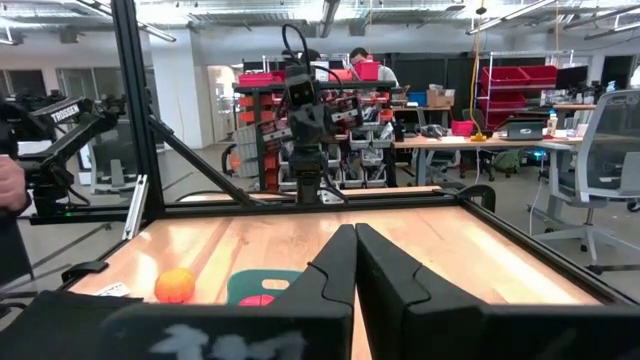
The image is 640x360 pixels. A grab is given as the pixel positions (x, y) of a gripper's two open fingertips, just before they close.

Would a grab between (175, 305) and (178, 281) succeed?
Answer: Yes

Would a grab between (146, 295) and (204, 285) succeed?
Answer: Yes

